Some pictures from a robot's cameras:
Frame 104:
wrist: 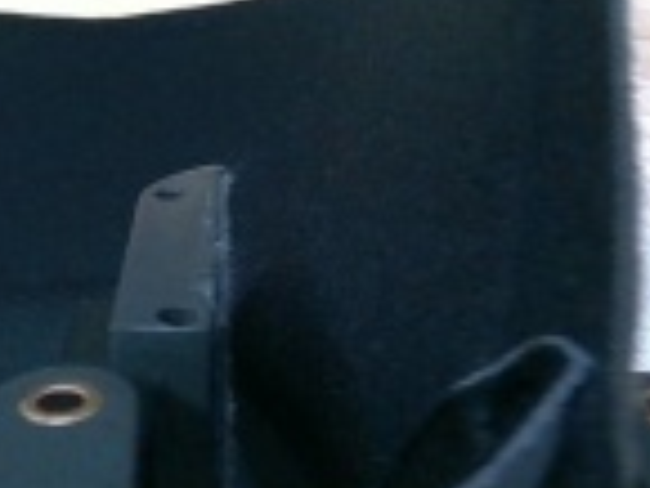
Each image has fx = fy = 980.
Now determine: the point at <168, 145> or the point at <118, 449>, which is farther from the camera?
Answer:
point at <168, 145>
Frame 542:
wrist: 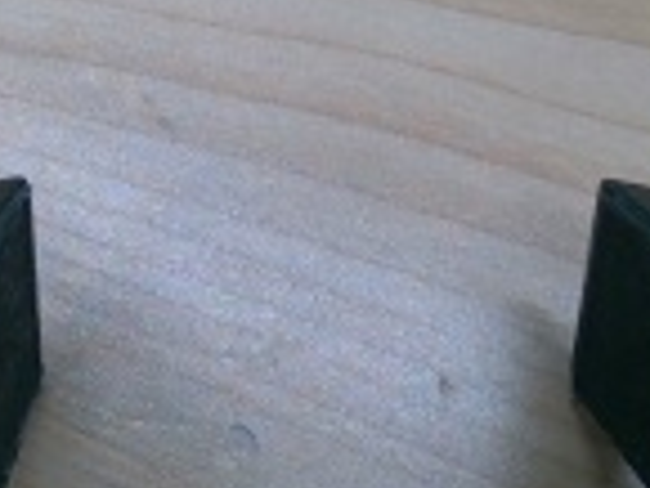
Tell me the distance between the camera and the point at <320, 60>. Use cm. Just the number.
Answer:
12.9
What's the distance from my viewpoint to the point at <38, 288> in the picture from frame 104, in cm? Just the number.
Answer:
17.0
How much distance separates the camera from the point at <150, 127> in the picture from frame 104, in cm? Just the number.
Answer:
18.4
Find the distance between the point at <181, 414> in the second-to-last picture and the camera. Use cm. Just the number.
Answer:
7.9
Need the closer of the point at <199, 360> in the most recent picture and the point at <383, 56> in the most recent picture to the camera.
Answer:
point at <199, 360> in the most recent picture
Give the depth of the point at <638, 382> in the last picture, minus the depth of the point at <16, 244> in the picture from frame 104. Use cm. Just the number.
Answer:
-8.9
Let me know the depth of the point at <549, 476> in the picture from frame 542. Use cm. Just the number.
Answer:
10.6
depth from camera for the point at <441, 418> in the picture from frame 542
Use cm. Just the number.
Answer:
10.8
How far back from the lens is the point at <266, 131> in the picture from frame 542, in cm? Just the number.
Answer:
12.3
